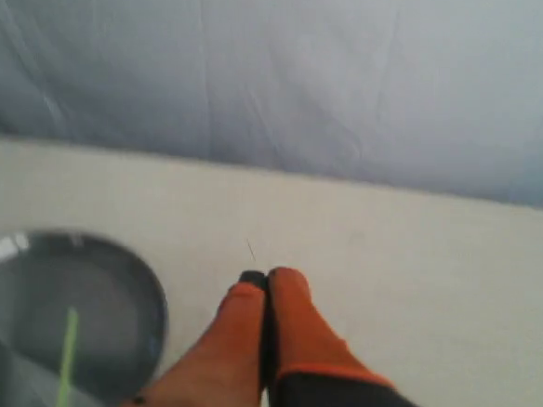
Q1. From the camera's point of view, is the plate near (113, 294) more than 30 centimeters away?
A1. Yes.

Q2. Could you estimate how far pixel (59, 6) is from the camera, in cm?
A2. 58.5 centimeters or so.

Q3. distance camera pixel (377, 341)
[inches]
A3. It's about 17.4 inches away.

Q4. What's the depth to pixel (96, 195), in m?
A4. About 0.564 meters from the camera.

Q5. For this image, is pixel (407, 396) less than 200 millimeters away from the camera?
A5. No.

